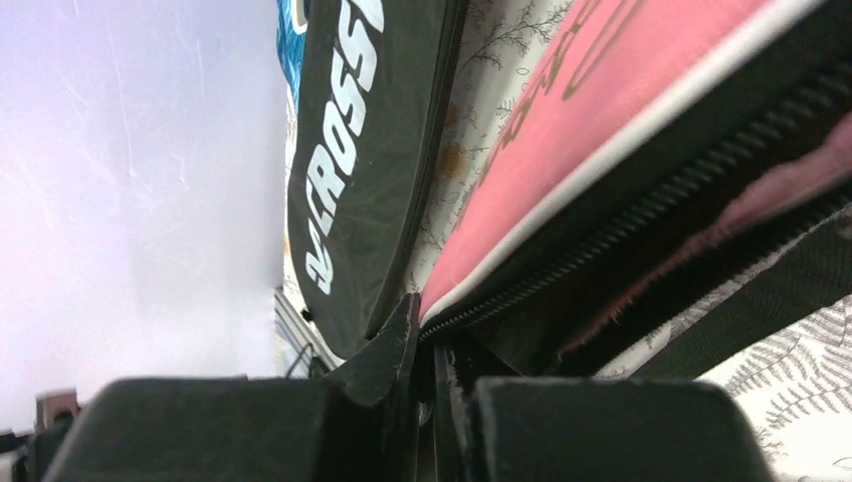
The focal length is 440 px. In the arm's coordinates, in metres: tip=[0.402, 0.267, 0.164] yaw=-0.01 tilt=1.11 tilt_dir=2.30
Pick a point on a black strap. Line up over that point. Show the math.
Black strap: at (803, 285)
Spot straight below the gripper: (657, 251)
Offset right in the picture ≈ 0.066 m
Offset up in the picture ≈ -0.005 m
Picture right, in the arm's axes = (cos(yaw), sin(yaw)) = (cos(-0.01), sin(-0.01)) = (1.000, -0.010)
Picture up, in the arm's axes = (-sin(yaw), cos(yaw)) = (0.010, 1.000)
Move = offset right · picture right + offset up · picture up = 0.066 · (1.000, -0.010) + (-0.005) · (0.010, 1.000) = (0.066, -0.006) m
Target = tip + move = (0.402, 0.267) + (0.066, -0.006) = (0.468, 0.261) m
Length of the move = √(0.066² + (-0.006)²) = 0.066 m
Already lined up (within 0.02 m)? 0.066 ≥ 0.02, so no
